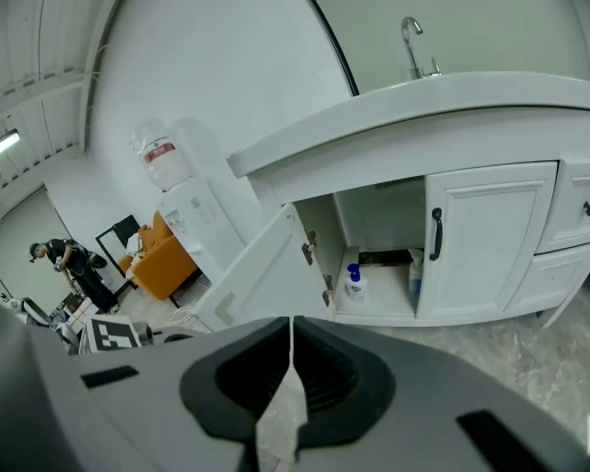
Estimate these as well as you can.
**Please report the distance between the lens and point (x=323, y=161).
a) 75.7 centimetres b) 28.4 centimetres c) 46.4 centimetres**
b

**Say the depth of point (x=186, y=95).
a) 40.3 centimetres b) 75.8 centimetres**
b

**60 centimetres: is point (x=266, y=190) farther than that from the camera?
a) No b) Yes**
a

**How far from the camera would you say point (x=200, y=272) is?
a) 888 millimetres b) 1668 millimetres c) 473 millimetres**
b

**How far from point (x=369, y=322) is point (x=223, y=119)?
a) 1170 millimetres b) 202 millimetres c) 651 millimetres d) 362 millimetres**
a

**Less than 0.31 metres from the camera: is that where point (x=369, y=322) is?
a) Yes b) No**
b

